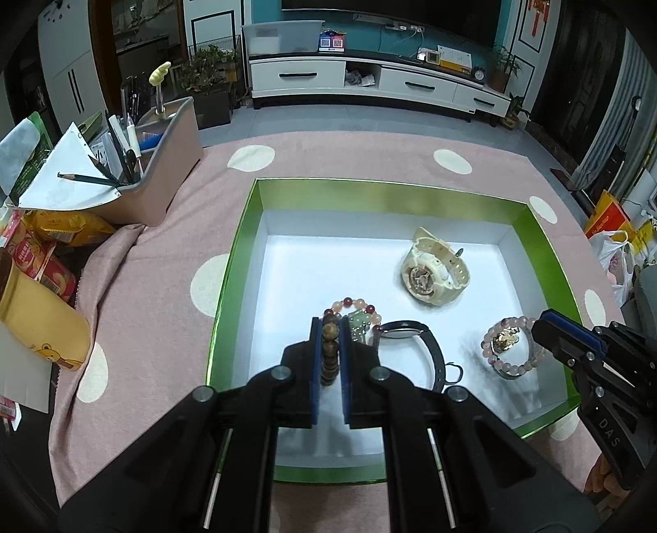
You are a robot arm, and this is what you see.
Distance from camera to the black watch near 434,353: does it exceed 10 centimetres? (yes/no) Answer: Yes
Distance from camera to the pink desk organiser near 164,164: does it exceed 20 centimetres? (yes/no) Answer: Yes
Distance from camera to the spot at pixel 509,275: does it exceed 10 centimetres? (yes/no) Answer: Yes
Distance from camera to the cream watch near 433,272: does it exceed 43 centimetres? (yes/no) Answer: No
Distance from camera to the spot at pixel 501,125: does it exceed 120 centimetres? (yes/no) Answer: Yes
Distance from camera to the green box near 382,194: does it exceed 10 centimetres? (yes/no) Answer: Yes
